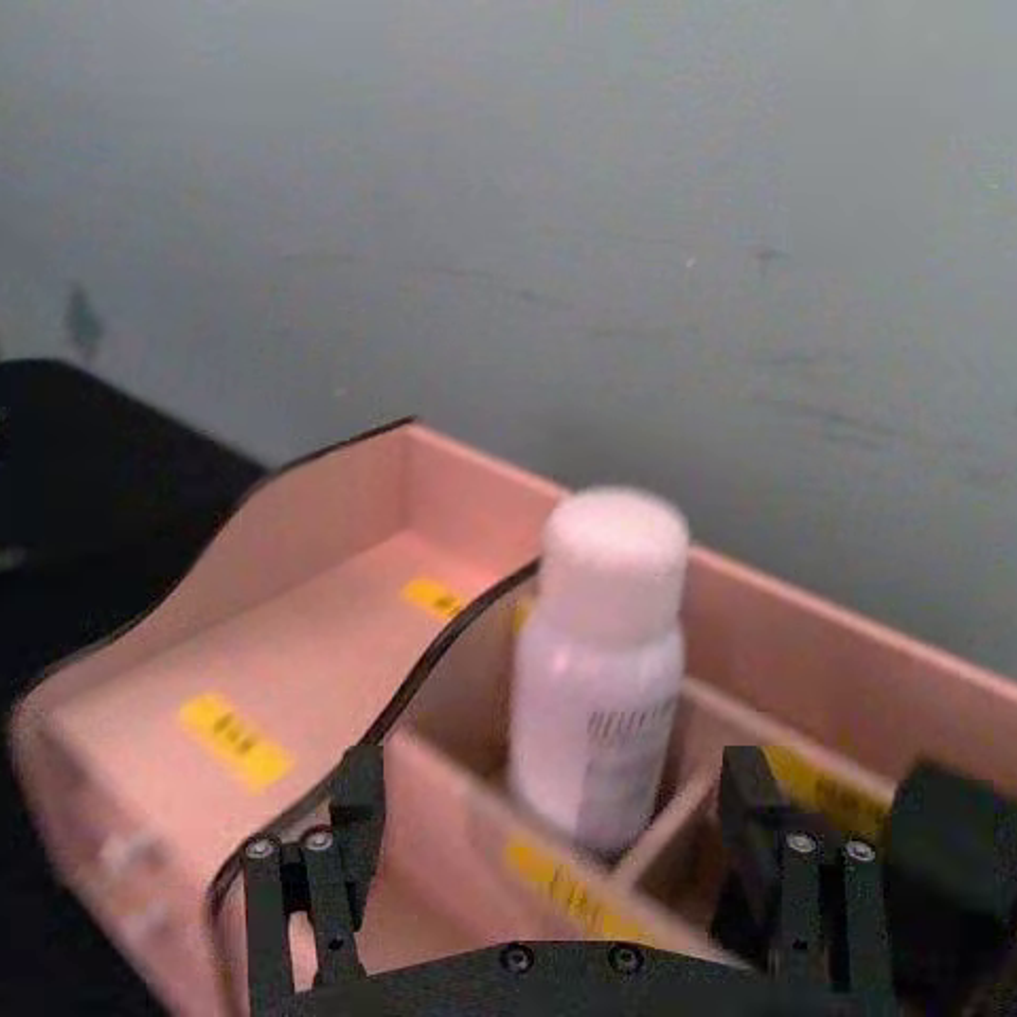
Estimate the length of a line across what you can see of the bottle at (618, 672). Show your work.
Real span ≈ 4.3 cm
Endpoints: (517, 652), (679, 685)
Apparent span = √((679 − 517)² + (685 − 652)²) = 165 px
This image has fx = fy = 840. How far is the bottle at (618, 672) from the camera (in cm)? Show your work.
Depth = focal length × real span / apparent span = 840 × 4.3 / 165 = 21.9 cm
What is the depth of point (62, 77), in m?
0.61
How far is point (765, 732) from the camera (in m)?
0.23
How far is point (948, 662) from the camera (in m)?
0.25
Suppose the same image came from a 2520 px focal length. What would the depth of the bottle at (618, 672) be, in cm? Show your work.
Depth = focal length × real span / apparent span = 2520 × 4.3 / 165 = 65.7 cm
